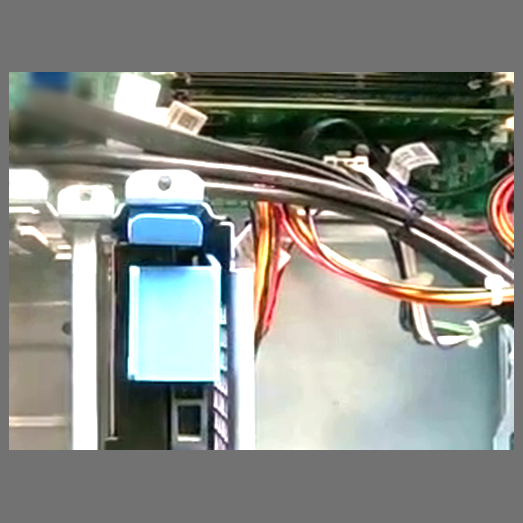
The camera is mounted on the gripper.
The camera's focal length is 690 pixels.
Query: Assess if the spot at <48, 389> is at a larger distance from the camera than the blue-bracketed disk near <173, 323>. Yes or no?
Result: Yes.
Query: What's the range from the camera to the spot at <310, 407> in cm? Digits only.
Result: 32.2
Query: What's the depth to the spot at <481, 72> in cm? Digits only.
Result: 31.6
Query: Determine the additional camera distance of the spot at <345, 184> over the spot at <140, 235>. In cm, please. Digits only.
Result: 9.7
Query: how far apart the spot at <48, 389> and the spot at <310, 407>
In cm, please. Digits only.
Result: 11.9
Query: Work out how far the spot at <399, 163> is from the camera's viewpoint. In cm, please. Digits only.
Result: 30.1
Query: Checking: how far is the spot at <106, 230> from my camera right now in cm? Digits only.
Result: 15.9
